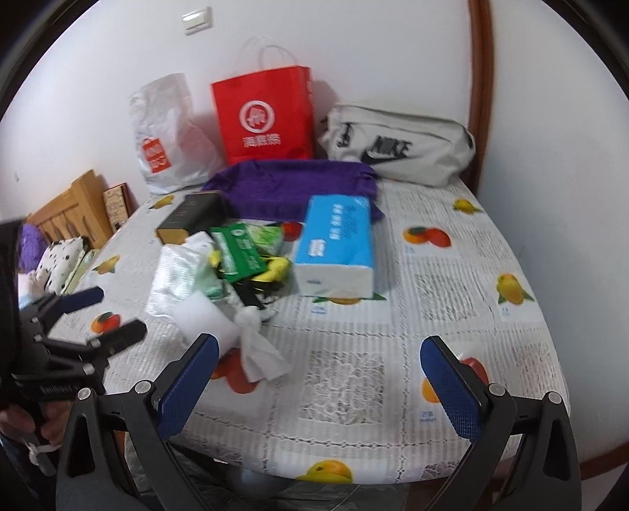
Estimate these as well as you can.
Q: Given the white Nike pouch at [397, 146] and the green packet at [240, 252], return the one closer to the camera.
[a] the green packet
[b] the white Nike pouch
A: a
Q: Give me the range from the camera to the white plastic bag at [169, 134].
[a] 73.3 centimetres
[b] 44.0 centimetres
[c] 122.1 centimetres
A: b
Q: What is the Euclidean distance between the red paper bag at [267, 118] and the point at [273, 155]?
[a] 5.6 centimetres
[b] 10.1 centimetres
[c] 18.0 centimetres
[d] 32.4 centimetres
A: b
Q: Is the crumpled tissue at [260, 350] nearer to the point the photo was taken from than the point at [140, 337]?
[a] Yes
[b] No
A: b
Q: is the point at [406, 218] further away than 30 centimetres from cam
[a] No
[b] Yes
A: b
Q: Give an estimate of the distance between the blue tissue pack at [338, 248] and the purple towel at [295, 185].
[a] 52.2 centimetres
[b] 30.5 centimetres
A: b
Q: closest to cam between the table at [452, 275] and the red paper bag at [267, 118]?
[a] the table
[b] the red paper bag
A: a
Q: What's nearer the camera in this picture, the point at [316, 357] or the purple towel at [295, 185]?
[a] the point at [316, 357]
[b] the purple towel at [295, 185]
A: a
